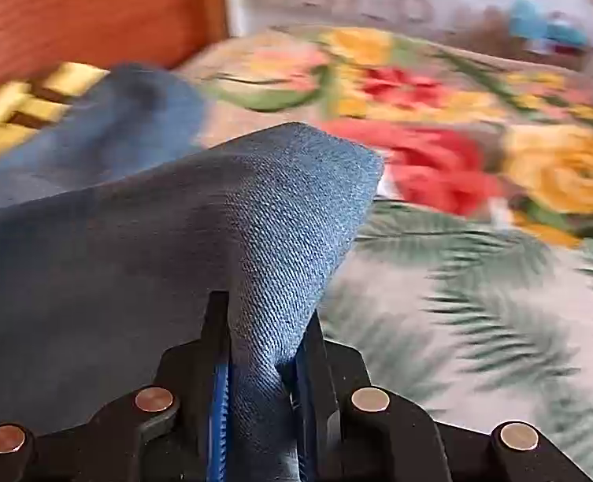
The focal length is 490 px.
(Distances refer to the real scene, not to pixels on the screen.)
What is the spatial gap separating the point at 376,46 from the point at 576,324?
113.7cm

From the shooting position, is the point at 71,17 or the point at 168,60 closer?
the point at 71,17

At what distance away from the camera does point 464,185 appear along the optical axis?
0.838 metres

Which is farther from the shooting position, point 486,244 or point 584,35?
point 584,35

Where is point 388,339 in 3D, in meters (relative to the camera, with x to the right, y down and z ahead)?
(0.062, 0.066, 0.327)

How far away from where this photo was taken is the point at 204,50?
52.88 inches

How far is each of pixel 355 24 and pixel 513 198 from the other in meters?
1.460

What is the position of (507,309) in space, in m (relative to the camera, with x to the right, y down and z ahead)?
(0.155, 0.052, 0.342)

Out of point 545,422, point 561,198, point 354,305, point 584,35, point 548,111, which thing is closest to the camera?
point 545,422

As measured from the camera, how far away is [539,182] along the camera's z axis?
84.3 centimetres

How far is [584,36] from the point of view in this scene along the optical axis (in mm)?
1564

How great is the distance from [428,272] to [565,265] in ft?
0.391

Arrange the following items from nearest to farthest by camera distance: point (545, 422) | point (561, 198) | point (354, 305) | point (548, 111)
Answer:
point (545, 422), point (354, 305), point (561, 198), point (548, 111)

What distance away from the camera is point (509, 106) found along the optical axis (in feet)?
3.484

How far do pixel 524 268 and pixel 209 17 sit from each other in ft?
4.078

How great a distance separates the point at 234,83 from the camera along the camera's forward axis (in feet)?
3.561

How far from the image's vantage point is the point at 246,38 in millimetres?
1312

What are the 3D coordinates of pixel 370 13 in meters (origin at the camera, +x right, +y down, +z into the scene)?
(0.326, -0.947, 1.926)

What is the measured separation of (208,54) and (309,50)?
10.86 inches

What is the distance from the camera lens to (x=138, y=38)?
3.614 feet

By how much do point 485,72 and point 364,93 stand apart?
377 millimetres

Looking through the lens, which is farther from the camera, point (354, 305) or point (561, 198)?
point (561, 198)

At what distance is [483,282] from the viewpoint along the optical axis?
0.361 meters
